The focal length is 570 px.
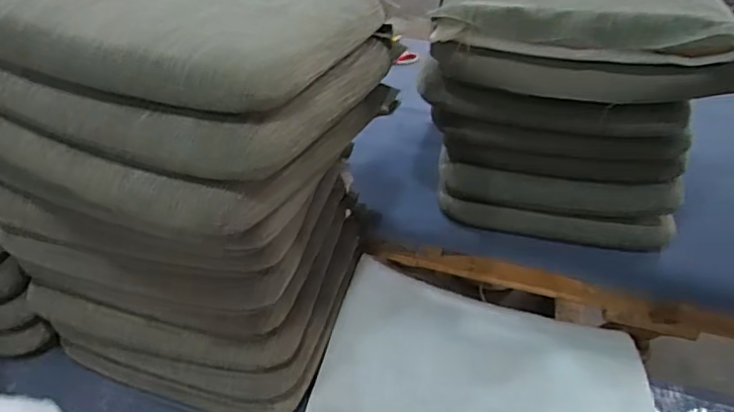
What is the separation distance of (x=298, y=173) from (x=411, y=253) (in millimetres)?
555

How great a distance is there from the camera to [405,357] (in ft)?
3.218

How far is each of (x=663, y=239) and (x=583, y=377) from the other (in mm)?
298

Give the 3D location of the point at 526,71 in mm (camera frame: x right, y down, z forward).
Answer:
(249, -211, 901)

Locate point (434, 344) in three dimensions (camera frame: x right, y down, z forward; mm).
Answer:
(117, 241, 1009)

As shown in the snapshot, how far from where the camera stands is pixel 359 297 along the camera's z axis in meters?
1.068

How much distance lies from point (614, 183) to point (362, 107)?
0.527 metres

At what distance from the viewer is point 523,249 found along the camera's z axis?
3.776 feet

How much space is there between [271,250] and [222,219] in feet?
0.473

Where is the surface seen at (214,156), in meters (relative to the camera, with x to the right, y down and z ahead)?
(-0.150, -0.049, 0.551)

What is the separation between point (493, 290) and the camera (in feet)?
6.715

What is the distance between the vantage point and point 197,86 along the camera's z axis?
0.540 metres

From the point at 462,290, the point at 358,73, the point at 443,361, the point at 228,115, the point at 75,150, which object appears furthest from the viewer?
the point at 462,290

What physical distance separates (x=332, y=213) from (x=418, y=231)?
0.729ft

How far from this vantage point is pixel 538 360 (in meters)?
1.023

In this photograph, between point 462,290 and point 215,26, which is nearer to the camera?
point 215,26

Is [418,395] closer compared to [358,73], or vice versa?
[358,73]

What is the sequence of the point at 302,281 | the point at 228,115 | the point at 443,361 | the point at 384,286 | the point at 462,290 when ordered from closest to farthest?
the point at 228,115
the point at 302,281
the point at 443,361
the point at 384,286
the point at 462,290

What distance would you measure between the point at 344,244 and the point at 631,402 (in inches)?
21.85

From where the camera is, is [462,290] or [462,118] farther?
[462,290]

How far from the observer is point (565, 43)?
0.842 m

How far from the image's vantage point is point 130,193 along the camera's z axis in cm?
59.5

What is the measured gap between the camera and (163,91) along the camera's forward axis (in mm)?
545
